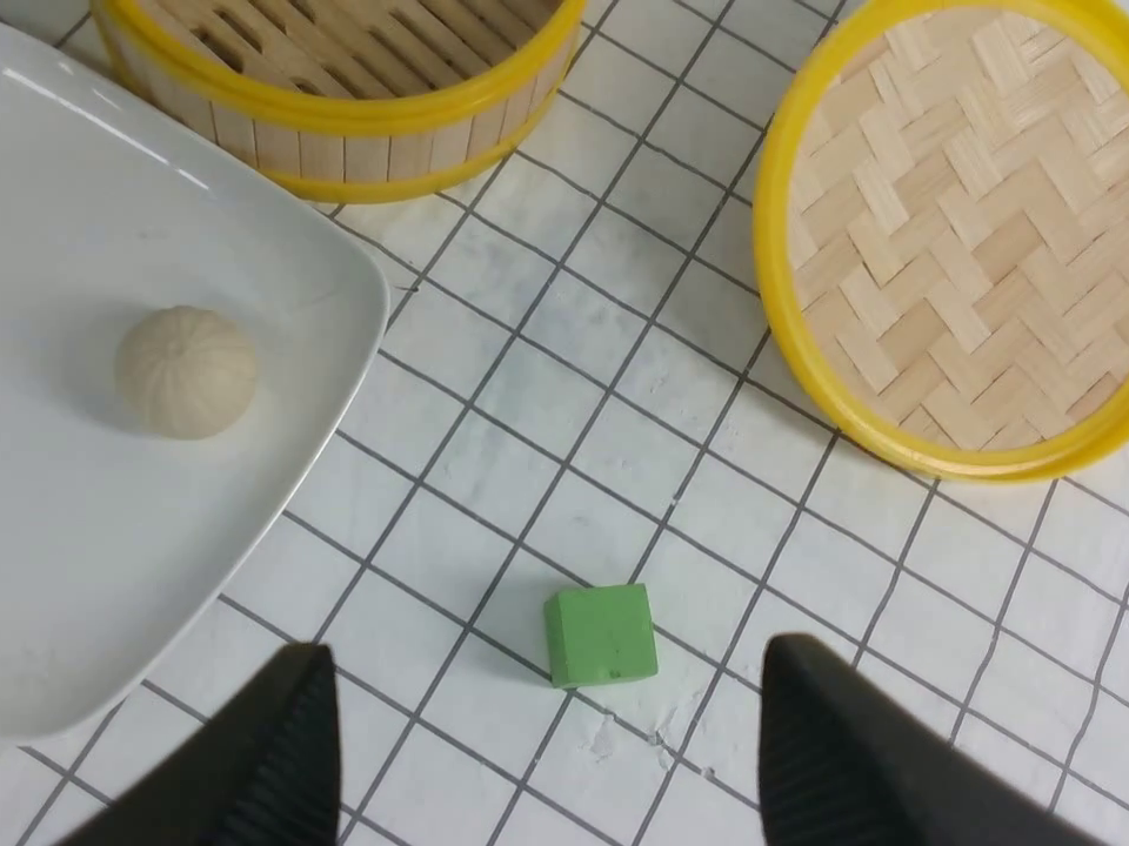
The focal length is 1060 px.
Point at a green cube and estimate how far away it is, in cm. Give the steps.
Location: (599, 624)
Opposite edges: (595, 588), (605, 683)
Size in pixels = √((605 − 595)² + (683 − 588)²) = 96 px
Actual size ≈ 3.4 cm
Depth = focal length × actual size / size in pixels = 1060 × 3.4 / 96 = 37.5 cm
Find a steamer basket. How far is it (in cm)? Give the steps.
Location: (373, 95)
Opposite edges: (152, 101), (549, 101)
Size in pixels = 549 − 152 = 397 px
Actual size ≈ 17.2 cm
Depth = focal length × actual size / size in pixels = 1060 × 17.2 / 397 = 45.9 cm
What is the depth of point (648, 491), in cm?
45.2
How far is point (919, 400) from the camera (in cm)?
46.5
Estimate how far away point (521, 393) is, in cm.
45.9
